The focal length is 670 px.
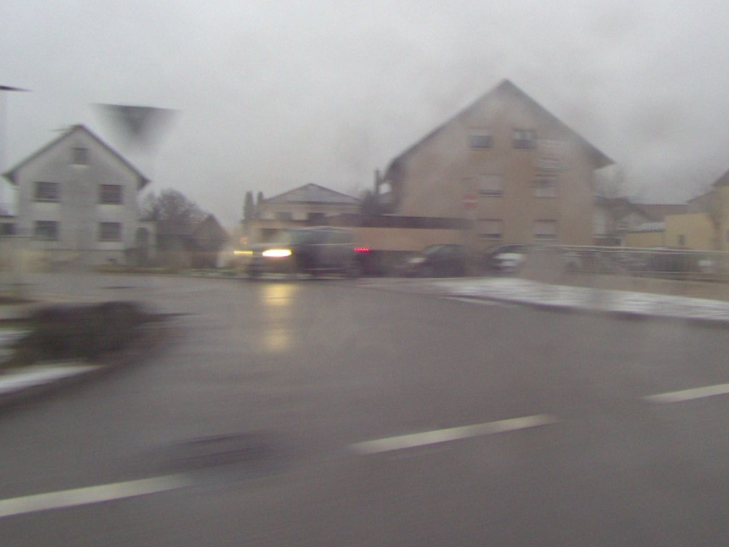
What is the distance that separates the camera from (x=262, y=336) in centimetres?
883

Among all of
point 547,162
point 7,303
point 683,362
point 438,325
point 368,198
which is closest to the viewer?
point 683,362

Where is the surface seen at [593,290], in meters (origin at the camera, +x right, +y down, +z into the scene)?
(4.95, 0.36, 14.35)

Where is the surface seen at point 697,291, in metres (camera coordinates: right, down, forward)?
(7.18, 0.36, 14.29)

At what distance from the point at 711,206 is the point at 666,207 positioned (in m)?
37.3

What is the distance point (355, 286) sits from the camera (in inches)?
621

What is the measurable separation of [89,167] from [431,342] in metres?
47.3

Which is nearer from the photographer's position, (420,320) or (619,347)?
(619,347)

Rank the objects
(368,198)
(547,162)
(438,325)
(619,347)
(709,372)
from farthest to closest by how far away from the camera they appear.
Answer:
(368,198)
(547,162)
(438,325)
(619,347)
(709,372)

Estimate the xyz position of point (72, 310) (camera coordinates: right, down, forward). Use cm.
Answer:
(-387, 47, 895)

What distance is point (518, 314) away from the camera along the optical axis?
11320 millimetres

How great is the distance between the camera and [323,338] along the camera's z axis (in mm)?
8794

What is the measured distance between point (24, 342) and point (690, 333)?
8537mm

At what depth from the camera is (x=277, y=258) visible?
1960cm

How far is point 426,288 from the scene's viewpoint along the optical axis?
1559 cm

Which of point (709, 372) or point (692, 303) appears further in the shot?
point (692, 303)

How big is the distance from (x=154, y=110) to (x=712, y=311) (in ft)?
31.0

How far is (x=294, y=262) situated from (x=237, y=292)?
562 centimetres

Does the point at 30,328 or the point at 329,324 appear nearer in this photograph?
the point at 30,328

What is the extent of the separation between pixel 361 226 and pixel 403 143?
1092 cm

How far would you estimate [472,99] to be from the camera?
40.4 metres

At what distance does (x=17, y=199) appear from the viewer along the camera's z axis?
48.2 m

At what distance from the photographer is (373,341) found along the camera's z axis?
852cm
